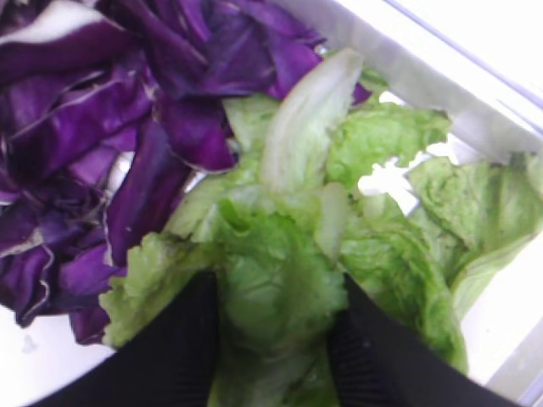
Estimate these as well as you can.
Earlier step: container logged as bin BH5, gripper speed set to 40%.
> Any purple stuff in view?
Yes, there's a pile of it at the upper left.
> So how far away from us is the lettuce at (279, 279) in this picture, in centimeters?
About 9.7 cm.
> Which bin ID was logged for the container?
BH5
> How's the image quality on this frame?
Bright background, soft and blurry up close
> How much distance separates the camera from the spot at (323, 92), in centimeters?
11.2 cm, roughly.
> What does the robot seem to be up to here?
It looks to be picking up some leafy greens from a container with the gripper.
